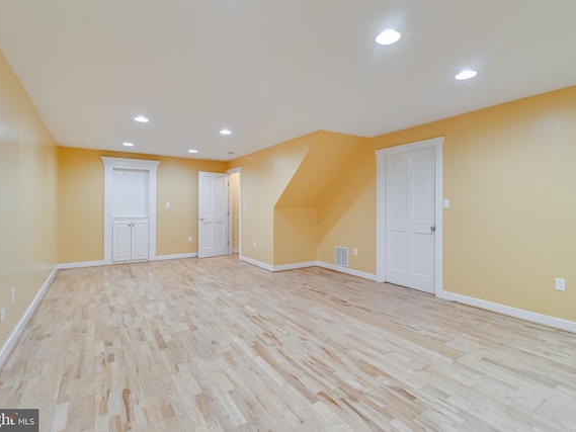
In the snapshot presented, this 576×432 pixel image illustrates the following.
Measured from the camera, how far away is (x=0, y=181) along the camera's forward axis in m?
2.21

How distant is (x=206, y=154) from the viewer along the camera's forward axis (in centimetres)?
627

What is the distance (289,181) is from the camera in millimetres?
4907

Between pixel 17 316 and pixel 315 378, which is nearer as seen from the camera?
pixel 315 378

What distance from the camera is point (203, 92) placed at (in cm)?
290

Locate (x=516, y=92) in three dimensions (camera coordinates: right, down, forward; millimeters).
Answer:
(2307, -1245, 2876)

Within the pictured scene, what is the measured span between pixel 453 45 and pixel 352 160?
9.97ft

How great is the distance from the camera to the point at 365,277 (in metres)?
4.87

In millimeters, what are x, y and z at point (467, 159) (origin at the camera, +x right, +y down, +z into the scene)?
(2212, -700, 3529)

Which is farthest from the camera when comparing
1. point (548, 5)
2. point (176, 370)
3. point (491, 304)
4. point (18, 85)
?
point (491, 304)

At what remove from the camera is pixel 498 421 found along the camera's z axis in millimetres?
1622

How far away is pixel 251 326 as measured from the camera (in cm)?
295

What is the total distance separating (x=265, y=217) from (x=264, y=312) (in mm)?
2542

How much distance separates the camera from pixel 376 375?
207 cm

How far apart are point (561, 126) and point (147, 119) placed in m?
4.67

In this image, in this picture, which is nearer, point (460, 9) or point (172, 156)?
point (460, 9)

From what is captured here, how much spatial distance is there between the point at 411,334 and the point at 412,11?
2.60m

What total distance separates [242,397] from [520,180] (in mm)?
3431

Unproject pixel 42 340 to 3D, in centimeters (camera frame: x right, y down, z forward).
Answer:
(-222, 112, 265)

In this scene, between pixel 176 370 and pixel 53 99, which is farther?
pixel 53 99

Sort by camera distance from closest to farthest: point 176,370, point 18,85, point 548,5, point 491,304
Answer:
1. point 548,5
2. point 176,370
3. point 18,85
4. point 491,304

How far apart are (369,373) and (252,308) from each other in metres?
1.72

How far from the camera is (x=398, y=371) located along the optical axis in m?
2.12
